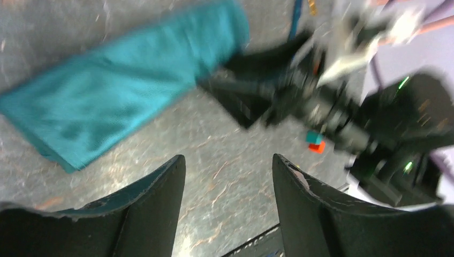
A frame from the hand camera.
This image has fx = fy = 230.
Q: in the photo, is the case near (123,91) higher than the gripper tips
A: yes
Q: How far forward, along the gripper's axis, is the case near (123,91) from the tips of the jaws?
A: 90 mm
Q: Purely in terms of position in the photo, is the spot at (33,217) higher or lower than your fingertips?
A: lower
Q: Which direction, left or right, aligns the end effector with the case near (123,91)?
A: left
